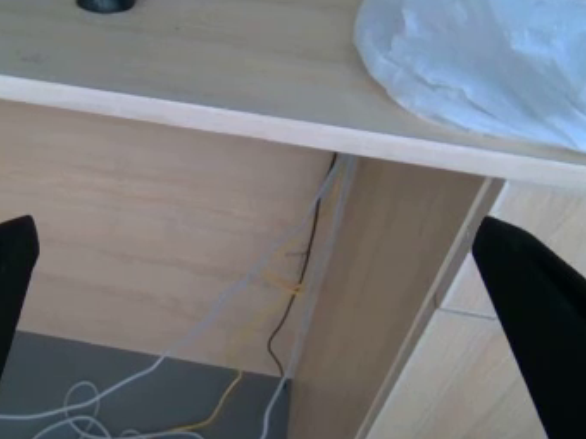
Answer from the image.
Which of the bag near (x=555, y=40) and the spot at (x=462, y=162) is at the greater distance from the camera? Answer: spot at (x=462, y=162)
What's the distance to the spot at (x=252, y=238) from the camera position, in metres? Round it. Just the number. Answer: 1.07
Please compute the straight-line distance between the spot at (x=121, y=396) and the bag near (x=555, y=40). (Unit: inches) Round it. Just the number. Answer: 45
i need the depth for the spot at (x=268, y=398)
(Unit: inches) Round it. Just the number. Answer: 50
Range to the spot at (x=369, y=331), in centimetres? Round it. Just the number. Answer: 68
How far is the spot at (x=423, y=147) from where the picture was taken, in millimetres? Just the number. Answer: 385
